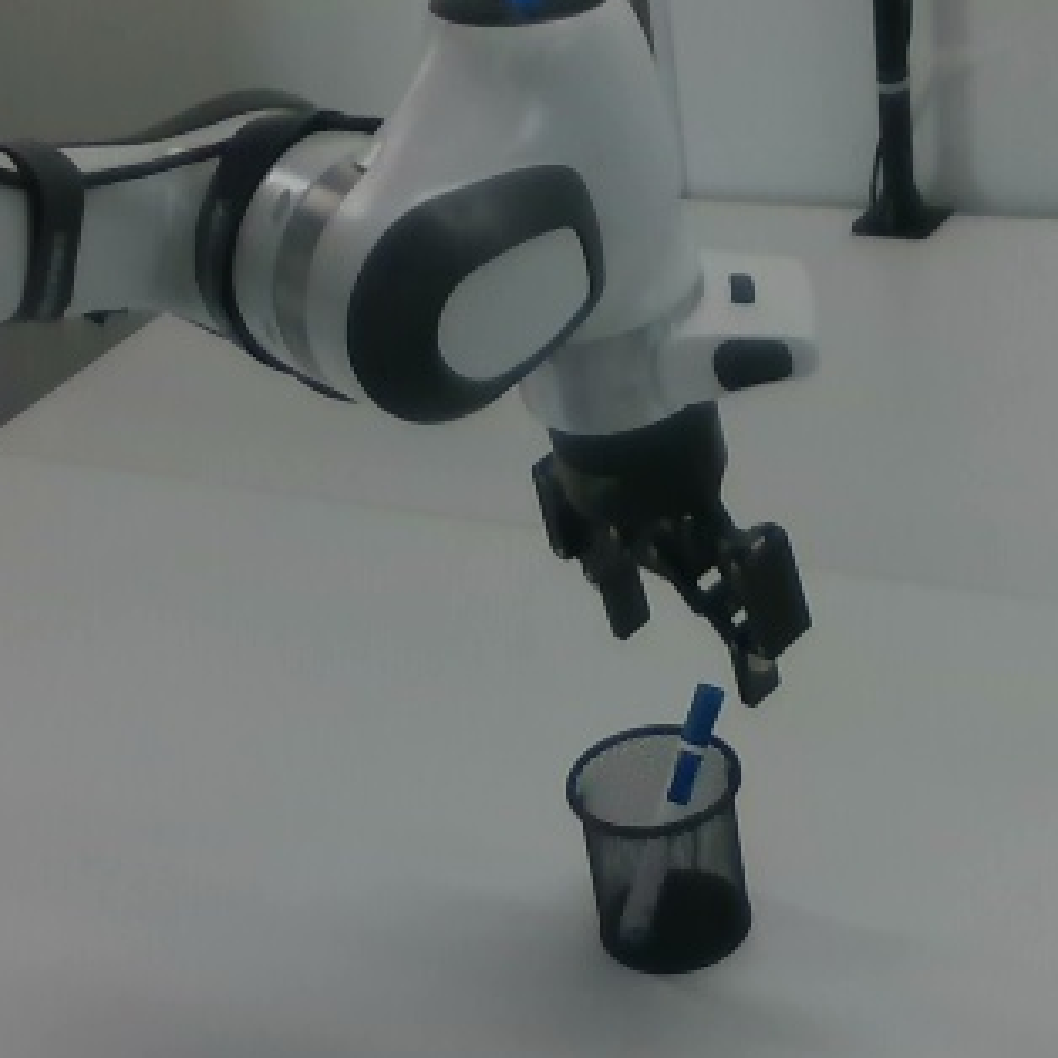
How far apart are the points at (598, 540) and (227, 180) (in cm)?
25.6
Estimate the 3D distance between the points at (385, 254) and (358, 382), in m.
0.05
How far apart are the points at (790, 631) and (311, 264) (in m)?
0.29
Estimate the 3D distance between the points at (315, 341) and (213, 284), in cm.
6.4
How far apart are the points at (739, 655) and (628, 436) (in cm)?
12.8
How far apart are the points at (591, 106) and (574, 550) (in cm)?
28.1
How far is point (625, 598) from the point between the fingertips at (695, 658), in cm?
4.7
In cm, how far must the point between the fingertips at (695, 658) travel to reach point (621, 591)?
4.9
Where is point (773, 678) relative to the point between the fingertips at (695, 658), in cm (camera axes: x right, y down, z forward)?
3.4, 0.9, -4.0
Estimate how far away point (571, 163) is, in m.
0.76
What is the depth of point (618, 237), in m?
0.79
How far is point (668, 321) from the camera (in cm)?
82.4
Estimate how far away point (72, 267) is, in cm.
75.9
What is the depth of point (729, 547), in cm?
89.3
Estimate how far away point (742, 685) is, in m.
0.95
